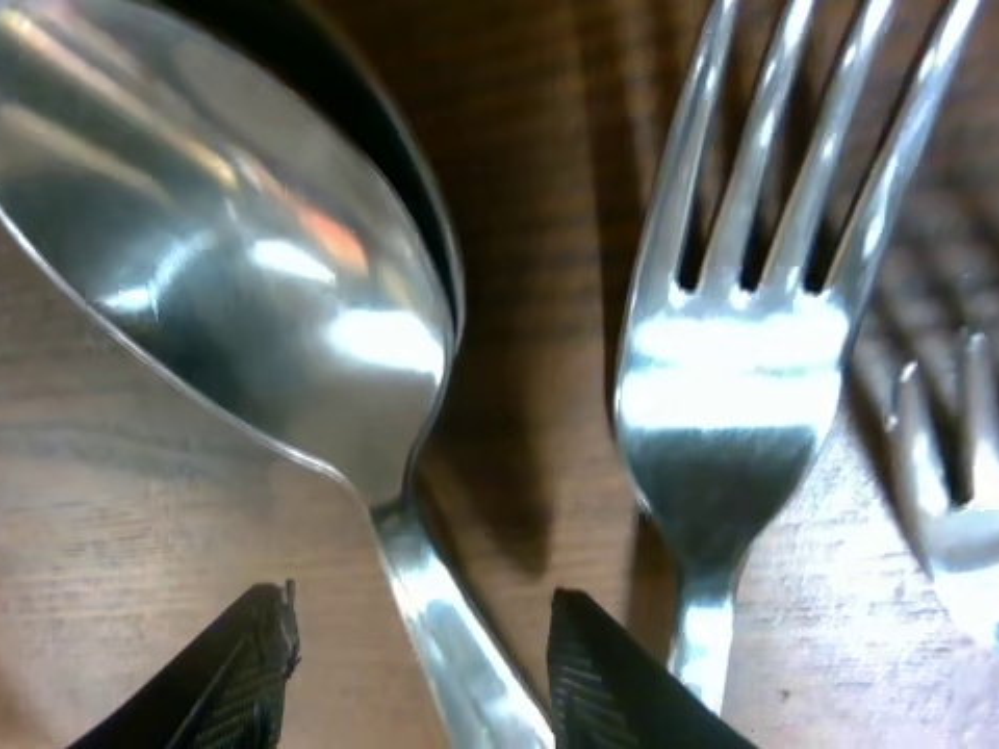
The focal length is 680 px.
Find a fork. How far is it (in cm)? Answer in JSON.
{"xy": [731, 350], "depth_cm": 8.0}
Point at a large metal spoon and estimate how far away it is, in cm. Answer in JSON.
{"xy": [184, 196], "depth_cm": 7.7}
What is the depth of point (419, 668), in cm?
12.0
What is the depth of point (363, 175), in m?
0.075
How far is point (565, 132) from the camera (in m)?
0.078
